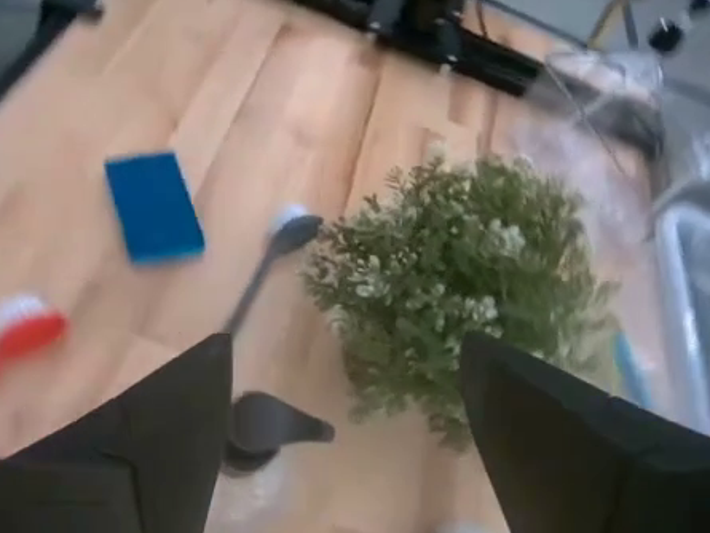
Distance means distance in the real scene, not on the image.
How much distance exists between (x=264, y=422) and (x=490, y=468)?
120 mm

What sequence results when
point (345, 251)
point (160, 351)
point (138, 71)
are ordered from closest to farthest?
point (345, 251), point (160, 351), point (138, 71)

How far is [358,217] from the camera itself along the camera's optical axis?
31.5 cm

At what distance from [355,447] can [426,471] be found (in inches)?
2.41

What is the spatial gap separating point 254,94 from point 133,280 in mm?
259

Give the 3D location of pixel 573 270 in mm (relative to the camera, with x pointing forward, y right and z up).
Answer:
(298, 119, -2)

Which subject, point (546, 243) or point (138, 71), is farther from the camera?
point (138, 71)

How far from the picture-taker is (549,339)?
26.4 centimetres

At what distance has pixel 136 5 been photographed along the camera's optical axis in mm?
560

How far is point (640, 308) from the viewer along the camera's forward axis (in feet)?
1.948

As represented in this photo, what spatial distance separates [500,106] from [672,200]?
0.763 feet

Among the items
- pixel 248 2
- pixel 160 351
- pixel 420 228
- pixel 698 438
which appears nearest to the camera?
pixel 698 438

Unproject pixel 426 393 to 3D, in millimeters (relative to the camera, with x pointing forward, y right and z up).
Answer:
(297, 39, -72)

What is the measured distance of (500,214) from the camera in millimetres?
282

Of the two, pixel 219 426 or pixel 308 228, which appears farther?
pixel 308 228

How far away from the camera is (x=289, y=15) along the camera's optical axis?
0.647m

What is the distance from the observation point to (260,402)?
200 mm

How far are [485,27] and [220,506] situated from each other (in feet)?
2.401

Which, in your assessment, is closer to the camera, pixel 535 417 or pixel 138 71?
pixel 535 417

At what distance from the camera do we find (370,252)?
298 millimetres

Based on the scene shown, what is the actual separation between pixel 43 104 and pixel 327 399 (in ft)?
1.224

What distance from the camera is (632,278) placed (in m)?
0.615

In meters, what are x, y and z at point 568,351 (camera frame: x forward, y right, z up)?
(0.278, 0.109, -0.044)
